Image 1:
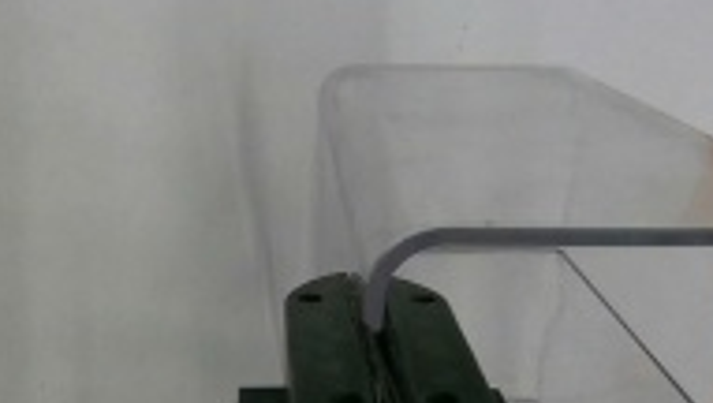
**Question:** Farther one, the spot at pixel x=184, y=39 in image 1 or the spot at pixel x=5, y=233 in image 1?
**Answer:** spot at pixel x=184, y=39 in image 1

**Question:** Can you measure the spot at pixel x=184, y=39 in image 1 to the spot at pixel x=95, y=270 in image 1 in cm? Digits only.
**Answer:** 5.7

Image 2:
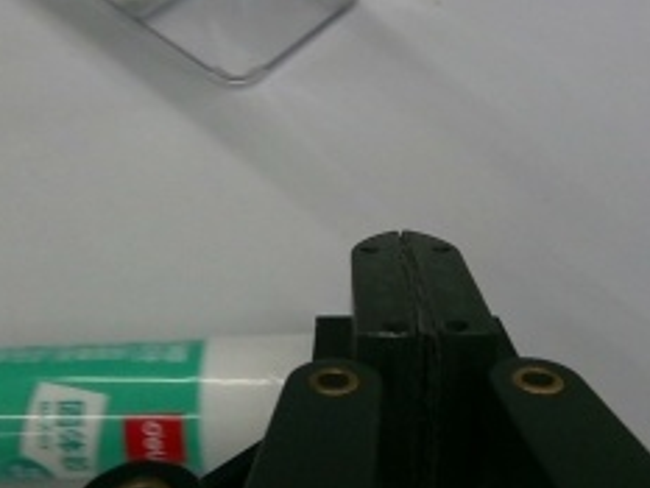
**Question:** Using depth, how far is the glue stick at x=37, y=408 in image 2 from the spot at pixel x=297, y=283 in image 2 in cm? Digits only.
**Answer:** 6.1

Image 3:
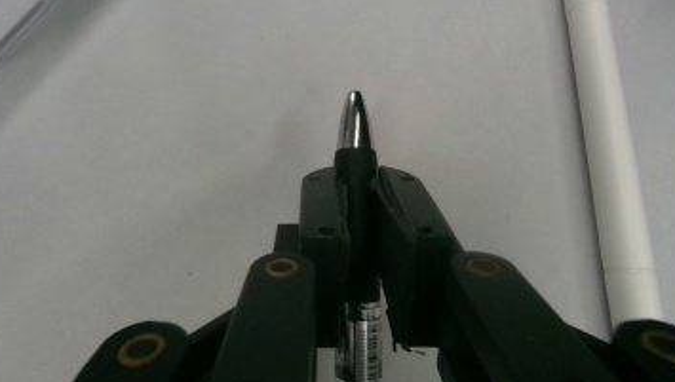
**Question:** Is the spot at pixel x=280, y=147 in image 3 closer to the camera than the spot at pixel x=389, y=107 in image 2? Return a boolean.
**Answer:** true

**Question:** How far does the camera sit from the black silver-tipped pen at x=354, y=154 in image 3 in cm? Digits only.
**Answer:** 8.9

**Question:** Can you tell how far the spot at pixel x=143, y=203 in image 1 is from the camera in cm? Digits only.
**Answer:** 18.2

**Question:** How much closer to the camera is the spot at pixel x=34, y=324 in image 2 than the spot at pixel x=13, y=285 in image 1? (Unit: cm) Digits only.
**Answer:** 2.4

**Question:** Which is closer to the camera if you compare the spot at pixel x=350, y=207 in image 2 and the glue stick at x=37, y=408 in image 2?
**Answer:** glue stick at x=37, y=408 in image 2

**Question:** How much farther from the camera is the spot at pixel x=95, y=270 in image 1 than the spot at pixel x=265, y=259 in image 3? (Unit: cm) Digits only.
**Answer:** 10.5

